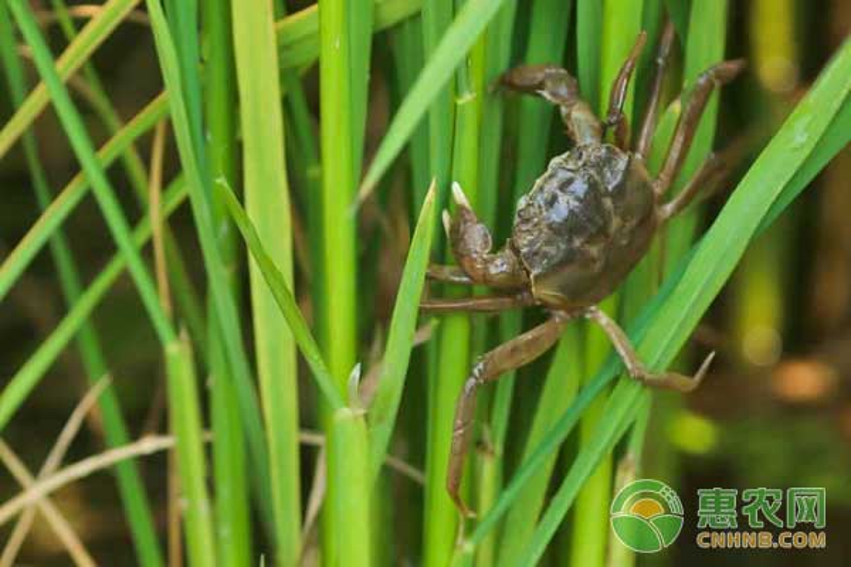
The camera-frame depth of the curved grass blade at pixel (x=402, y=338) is 16.3in.
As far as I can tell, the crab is 18.0in from the camera.
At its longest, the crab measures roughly 5.1in.
